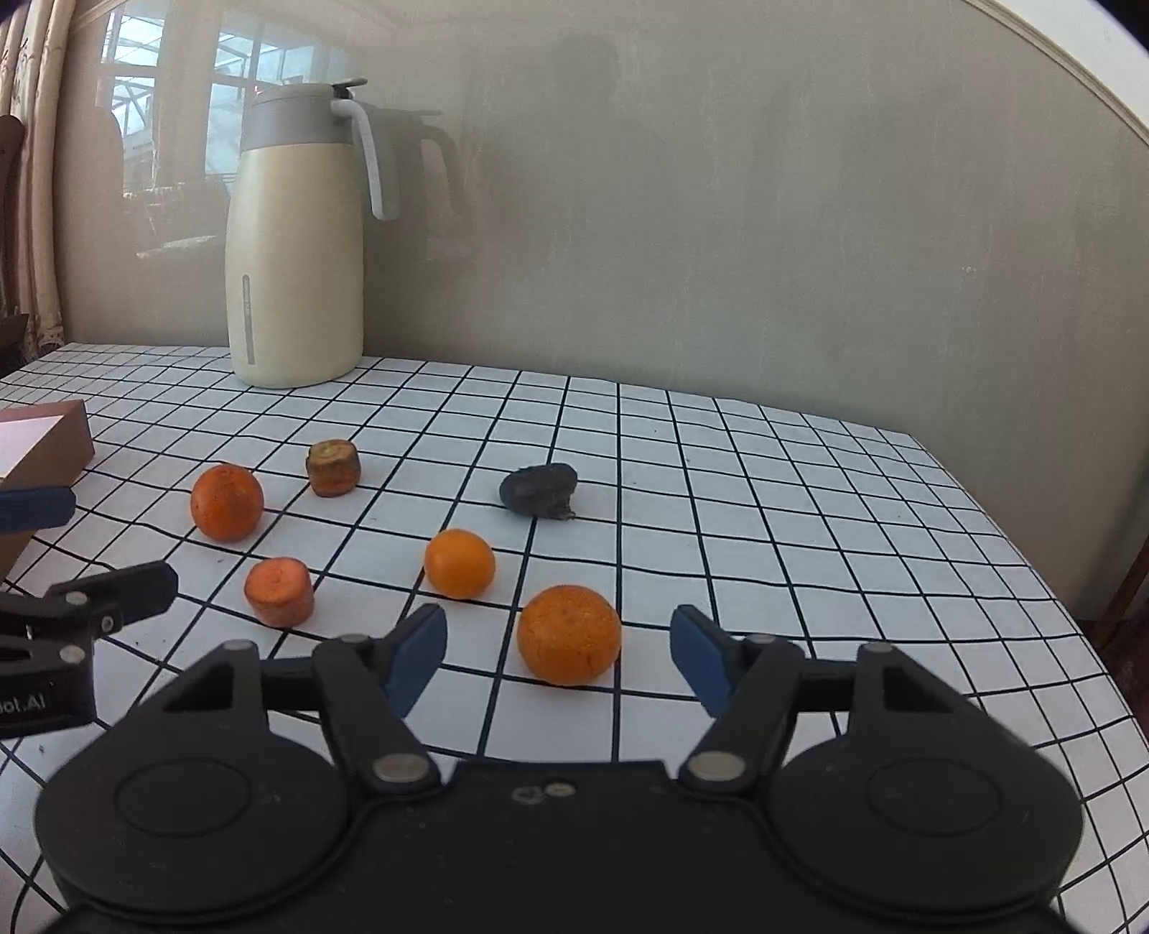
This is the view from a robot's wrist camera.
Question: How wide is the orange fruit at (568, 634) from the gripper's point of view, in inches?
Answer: 1.5 inches

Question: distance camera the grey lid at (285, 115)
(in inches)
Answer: 12.2 inches

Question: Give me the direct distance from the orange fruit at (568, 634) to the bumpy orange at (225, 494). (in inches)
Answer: 7.2 inches

